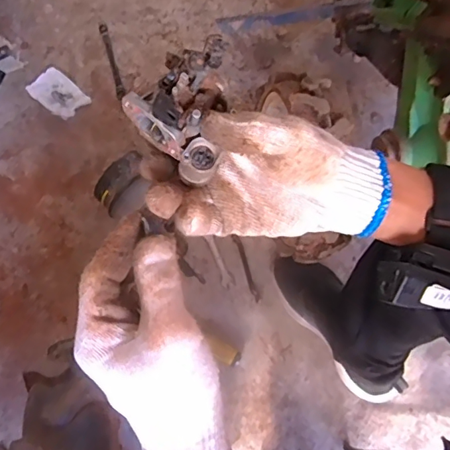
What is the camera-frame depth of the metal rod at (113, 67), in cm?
103.4
